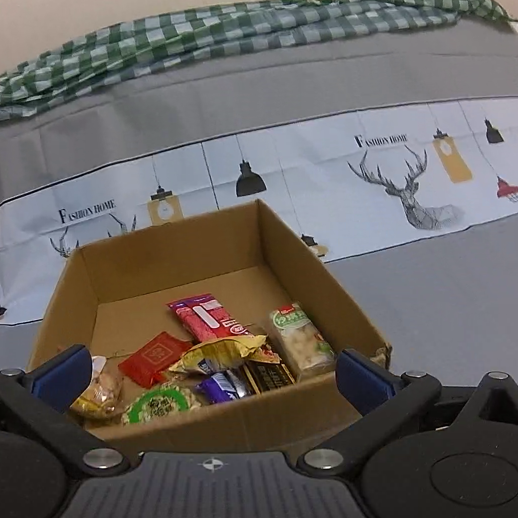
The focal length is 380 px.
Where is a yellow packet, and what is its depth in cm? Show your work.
Location: (218, 354)
Endpoints: (213, 339), (221, 370)
Apparent span = √((221 - 213)² + (370 - 339)²) = 32 px
Real span ≈ 3.2 cm
Distance from the camera = focal length · real span / apparent span = 380 · 3.2 / 32 = 38.0 cm
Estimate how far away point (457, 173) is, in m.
0.656
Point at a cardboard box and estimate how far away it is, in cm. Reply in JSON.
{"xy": [241, 254], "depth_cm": 55.9}
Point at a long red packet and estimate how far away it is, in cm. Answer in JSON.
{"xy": [146, 365], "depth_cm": 41.1}
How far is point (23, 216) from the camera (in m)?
0.703
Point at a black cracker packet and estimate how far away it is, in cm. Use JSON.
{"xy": [266, 376], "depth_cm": 33.9}
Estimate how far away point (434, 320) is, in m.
0.414
